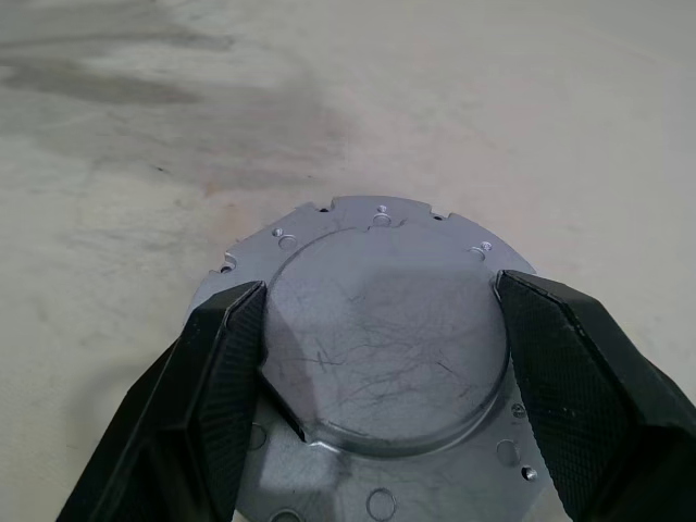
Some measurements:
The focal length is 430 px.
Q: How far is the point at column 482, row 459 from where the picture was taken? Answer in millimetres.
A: 84 millimetres.
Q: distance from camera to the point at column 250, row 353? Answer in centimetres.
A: 8.8 centimetres.
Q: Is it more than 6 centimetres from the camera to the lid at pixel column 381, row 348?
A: Yes.
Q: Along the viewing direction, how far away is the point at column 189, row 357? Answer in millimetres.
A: 67 millimetres.
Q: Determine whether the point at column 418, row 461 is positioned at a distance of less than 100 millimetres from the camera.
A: Yes.
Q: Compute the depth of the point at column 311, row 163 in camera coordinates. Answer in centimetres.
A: 19.2 centimetres.
